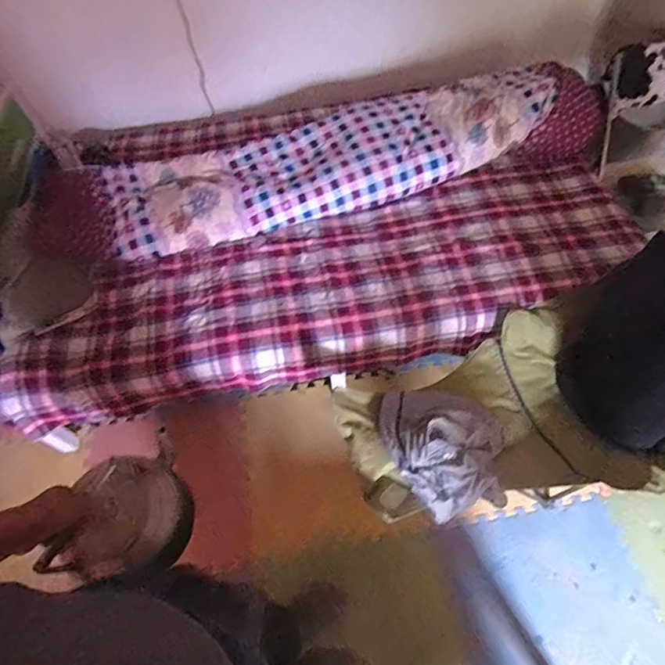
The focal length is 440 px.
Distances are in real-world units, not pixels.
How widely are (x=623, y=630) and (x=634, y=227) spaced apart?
3.638 feet

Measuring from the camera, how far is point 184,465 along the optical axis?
1.303m

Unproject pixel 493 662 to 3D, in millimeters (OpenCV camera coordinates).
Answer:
(420, 862, 1150)

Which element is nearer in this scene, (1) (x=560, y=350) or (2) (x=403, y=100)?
(1) (x=560, y=350)

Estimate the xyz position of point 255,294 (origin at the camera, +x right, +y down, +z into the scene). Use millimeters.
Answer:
(-228, -112, 1300)

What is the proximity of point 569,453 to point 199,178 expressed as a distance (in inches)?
52.33

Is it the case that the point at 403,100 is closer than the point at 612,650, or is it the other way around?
the point at 612,650

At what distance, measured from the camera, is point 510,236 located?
1333 mm

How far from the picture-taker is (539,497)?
1.341m

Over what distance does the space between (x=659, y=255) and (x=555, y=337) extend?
307 millimetres

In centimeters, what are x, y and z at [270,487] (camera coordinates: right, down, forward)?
(-19.4, 48.3, 137.4)

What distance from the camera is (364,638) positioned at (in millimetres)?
1189

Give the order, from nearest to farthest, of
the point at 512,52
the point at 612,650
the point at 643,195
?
1. the point at 612,650
2. the point at 643,195
3. the point at 512,52

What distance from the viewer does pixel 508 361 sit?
4.032 ft

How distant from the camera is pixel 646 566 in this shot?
48.56 inches

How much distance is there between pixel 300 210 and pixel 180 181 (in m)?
0.392

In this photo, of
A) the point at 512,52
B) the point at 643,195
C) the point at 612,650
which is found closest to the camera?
the point at 612,650

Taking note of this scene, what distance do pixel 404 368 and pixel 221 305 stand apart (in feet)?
2.302

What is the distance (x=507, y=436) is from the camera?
1.102 meters

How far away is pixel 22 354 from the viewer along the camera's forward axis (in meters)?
1.103

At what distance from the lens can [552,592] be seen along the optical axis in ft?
4.032

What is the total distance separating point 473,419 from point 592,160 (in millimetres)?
981
